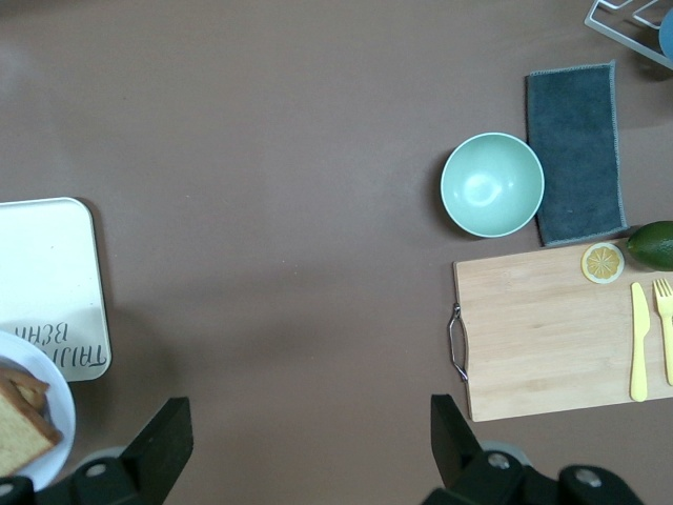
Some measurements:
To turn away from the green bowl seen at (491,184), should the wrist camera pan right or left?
left
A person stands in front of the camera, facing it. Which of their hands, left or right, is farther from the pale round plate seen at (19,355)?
left
